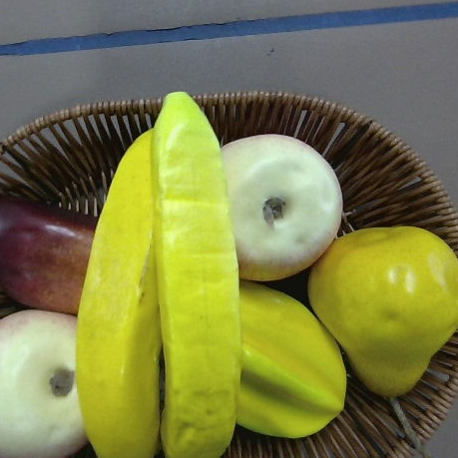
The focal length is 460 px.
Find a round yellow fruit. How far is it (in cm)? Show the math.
Location: (387, 287)
Edges: (336, 339), (457, 259)
Size in the image = sqrt((457 - 336)^2 + (339 - 259)^2) = 145 px
True size: about 6.8 cm
Depth = focal length * true size / size in the image = 460 * 6.8 / 145 = 21.6 cm
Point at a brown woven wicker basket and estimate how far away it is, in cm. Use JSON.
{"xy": [59, 159], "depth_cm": 28.9}
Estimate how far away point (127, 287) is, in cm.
21.3
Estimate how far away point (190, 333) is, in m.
0.190
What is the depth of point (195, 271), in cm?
19.1
